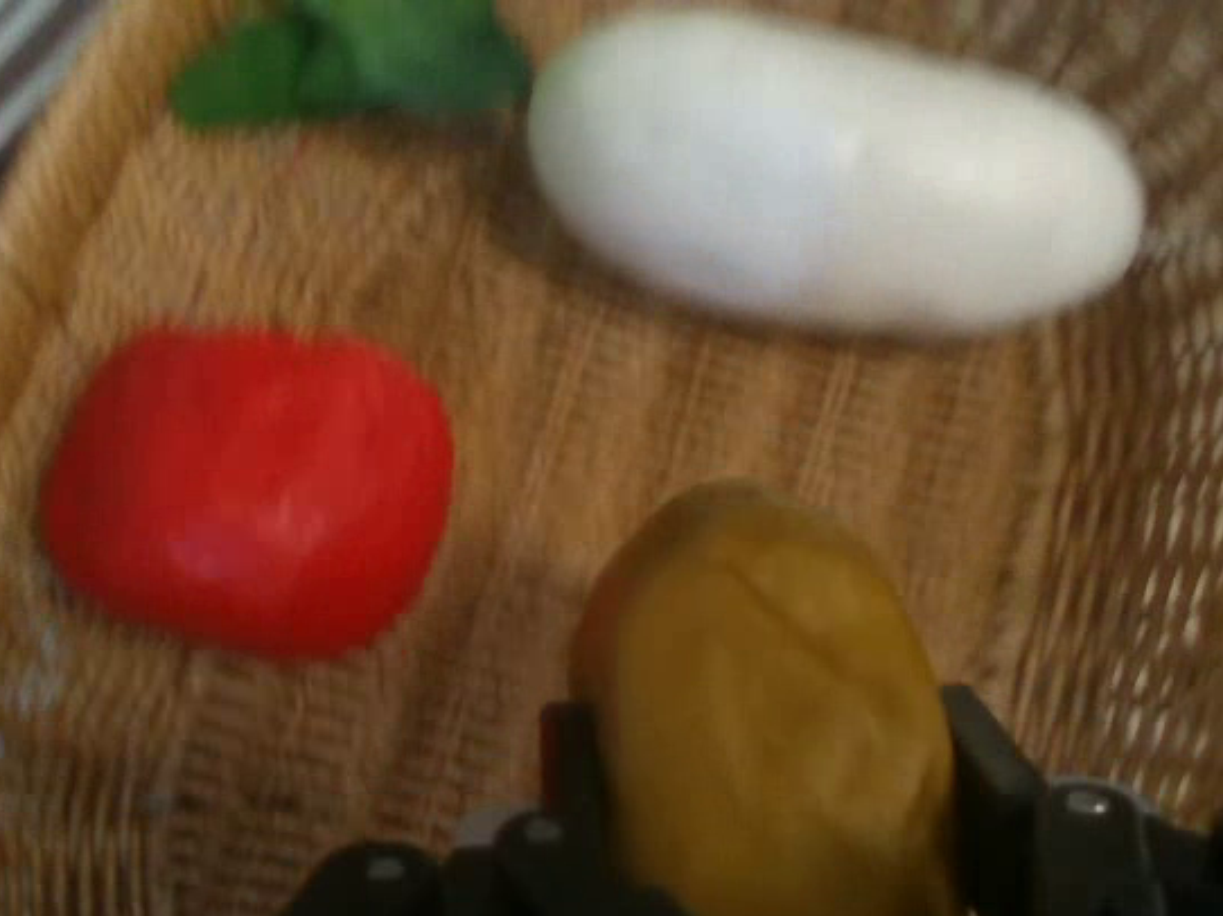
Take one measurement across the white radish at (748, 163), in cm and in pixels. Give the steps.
Real size: about 13.0 cm
Endpoints: (529, 115), (1137, 250)
Apparent size = sqrt((1137 - 529)^2 + (250 - 115)^2) = 623 px
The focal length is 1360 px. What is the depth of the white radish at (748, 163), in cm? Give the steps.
Depth = focal length * real size / apparent size = 1360 * 13.0 / 623 = 28.4 cm
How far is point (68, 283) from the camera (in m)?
0.278
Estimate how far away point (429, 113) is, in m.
0.311
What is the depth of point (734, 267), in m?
0.285
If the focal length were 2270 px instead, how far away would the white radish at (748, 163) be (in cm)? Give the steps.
Depth = focal length * real size / apparent size = 2270 * 13.0 / 623 = 47.4 cm
